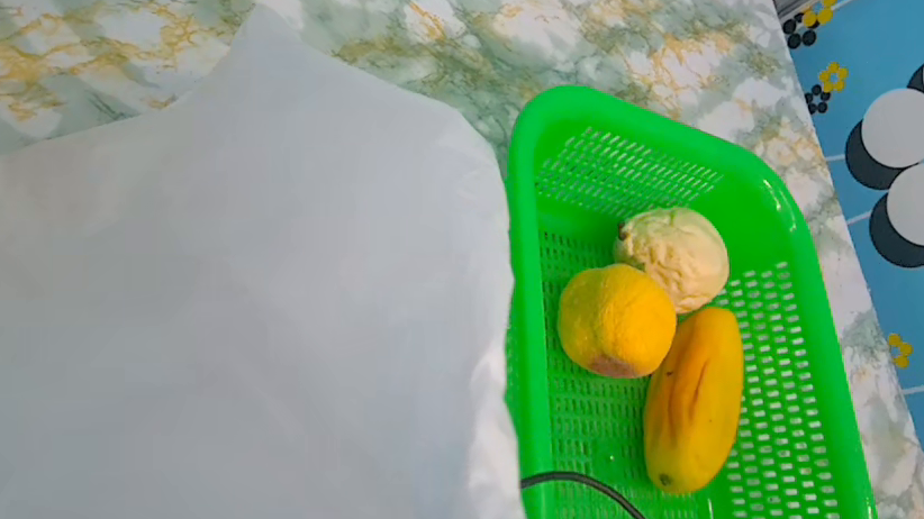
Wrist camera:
[request] How far does the camera sit from the yellow fruit at (x=694, y=403)? Roughly is fine.
[reply] 48 centimeters
[request] What is the maximum extent of the yellow fruit at (x=694, y=403)? Roughly is fine.
[reply] 12 centimeters
[request] the yellow fruit at (x=694, y=403) how wide
Roughly is fine.
[reply] 6 centimeters
